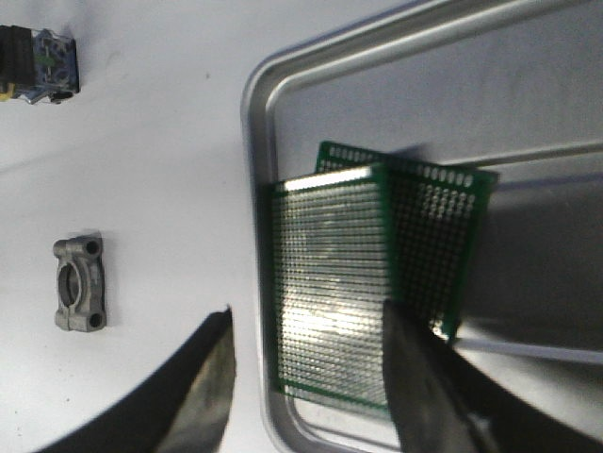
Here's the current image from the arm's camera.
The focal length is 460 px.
(1) If you want to line up with the silver-grey tray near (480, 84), is it a left or a right move? Reply in plain English.
Solution: To line up with the silver-grey tray, the gripper must shift right.
(2) How far does the camera sit from the silver-grey tray, in metres? Reply in plain English.
Solution: The silver-grey tray is at a depth of 0.130 metres.
